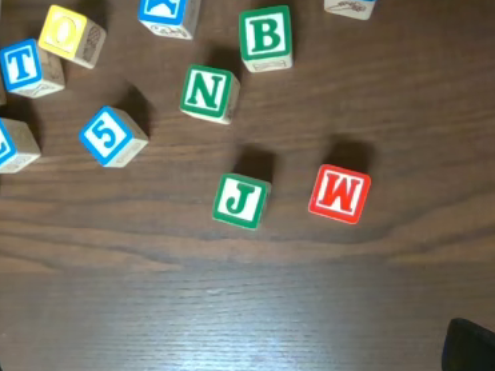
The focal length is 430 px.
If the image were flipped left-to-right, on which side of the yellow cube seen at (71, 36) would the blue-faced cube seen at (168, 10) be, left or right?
left
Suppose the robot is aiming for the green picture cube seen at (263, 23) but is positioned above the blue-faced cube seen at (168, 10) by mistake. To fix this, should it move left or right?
right
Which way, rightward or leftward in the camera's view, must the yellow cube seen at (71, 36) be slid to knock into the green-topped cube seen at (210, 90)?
rightward
